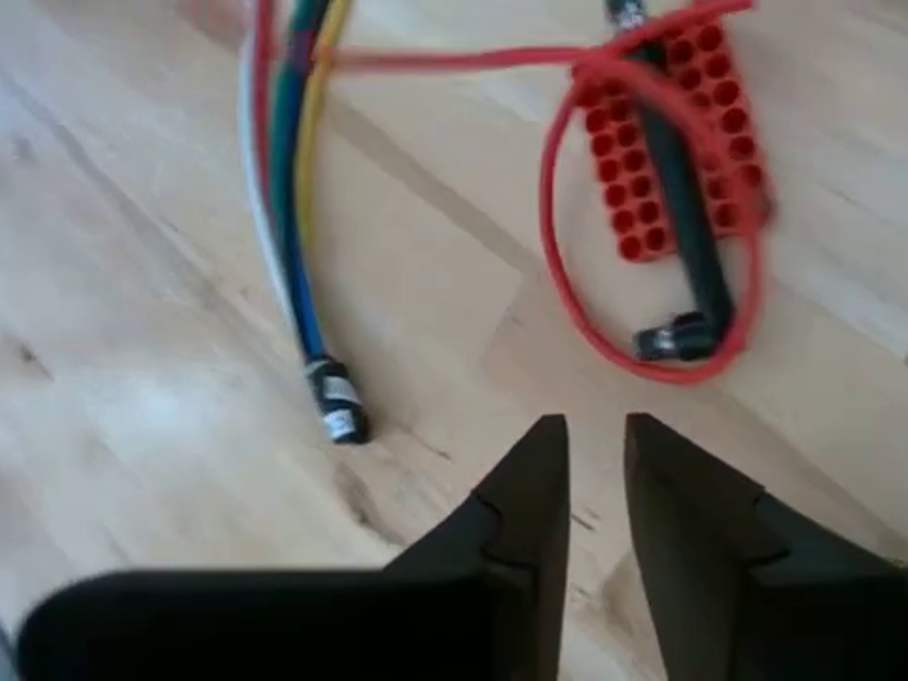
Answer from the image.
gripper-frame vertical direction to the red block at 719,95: Up
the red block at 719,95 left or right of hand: Right
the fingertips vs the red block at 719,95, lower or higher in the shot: Lower
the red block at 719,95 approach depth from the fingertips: 0.084 metres
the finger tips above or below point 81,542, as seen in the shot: Above
